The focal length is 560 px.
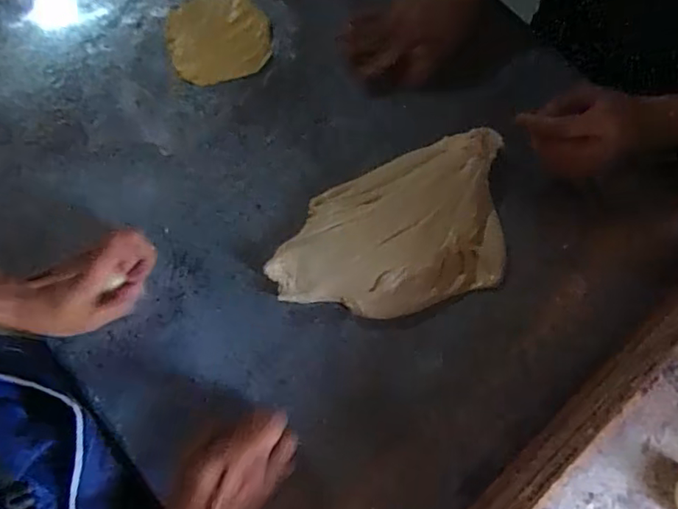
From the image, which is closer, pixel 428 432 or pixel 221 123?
pixel 428 432

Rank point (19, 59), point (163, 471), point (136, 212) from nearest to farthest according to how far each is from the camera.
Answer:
point (163, 471) → point (136, 212) → point (19, 59)

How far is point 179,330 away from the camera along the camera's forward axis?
21.67 inches

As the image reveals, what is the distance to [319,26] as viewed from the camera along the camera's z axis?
652 mm

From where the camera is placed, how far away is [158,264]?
1.852 feet

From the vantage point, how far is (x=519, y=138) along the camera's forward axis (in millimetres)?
560

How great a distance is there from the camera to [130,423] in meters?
0.528

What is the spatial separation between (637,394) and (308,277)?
0.292 m

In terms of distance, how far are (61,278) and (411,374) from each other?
33.2cm

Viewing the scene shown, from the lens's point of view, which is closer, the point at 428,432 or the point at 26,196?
the point at 428,432

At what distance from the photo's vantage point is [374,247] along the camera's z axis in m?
0.536

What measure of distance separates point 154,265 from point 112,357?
0.096 m

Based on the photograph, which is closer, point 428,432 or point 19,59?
point 428,432

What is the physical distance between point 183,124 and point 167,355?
0.827ft

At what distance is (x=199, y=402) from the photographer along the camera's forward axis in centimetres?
53.3

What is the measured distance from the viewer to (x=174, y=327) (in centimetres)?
55.1

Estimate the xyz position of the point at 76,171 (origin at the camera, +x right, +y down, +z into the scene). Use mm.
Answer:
(-281, -89, 601)

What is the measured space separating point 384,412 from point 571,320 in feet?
0.658

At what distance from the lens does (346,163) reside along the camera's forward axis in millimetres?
608

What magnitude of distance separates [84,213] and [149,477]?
271 mm

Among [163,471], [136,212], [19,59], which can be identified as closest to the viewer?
[163,471]

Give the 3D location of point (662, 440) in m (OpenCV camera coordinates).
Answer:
(0.232, 0.133, 0.404)

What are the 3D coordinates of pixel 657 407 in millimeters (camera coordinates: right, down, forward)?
(233, 112, 410)
